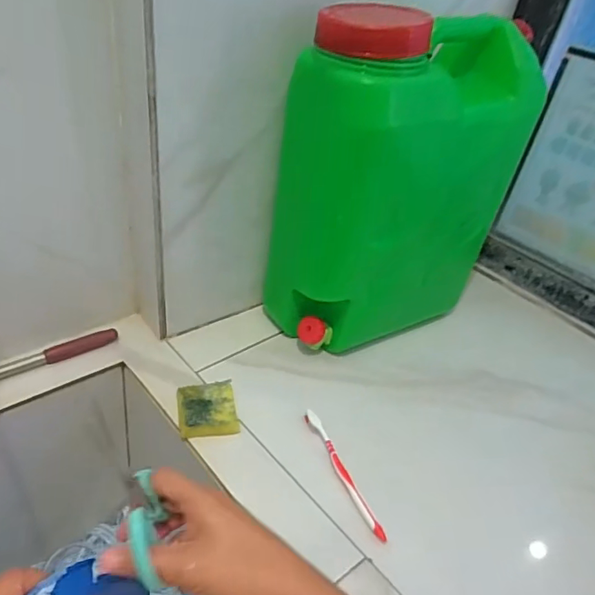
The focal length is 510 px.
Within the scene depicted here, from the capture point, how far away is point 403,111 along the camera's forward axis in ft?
1.835

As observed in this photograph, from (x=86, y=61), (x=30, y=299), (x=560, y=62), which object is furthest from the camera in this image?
(x=560, y=62)

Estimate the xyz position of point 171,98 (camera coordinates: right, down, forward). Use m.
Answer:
(-0.145, -0.226, 0.596)

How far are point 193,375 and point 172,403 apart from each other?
2.12 inches

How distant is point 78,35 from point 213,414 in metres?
0.450

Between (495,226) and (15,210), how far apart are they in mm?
789

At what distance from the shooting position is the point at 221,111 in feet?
2.046

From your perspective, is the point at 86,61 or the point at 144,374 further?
the point at 144,374

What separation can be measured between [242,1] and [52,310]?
0.441 m

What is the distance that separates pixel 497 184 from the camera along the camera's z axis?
0.715m

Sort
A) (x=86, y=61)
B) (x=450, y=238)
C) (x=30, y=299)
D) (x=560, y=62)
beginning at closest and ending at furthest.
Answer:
(x=86, y=61), (x=30, y=299), (x=450, y=238), (x=560, y=62)

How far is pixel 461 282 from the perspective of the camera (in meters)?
0.820

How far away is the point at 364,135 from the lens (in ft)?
1.895

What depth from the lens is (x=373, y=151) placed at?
22.91 inches

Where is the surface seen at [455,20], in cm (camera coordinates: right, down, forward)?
(19.4, -34.1, 68.1)

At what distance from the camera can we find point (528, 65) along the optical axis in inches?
25.78

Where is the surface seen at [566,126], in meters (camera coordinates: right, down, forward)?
(0.414, -0.261, 0.847)

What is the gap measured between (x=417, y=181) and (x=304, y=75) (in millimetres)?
173

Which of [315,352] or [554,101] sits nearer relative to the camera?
[315,352]

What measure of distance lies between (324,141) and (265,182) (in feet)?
0.428

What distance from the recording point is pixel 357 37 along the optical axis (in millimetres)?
552

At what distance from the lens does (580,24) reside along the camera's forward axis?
808 millimetres
